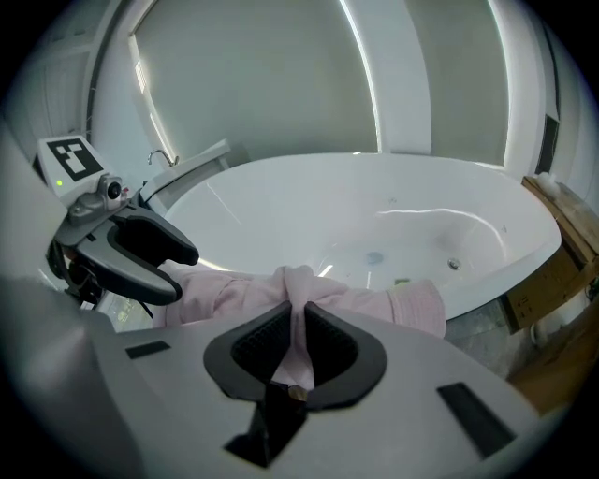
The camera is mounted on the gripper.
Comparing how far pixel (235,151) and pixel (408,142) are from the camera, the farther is pixel (235,151).
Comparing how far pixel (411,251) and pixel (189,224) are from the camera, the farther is pixel (411,251).
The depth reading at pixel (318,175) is 61.5 centimeters.
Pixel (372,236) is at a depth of 66.8 centimeters.
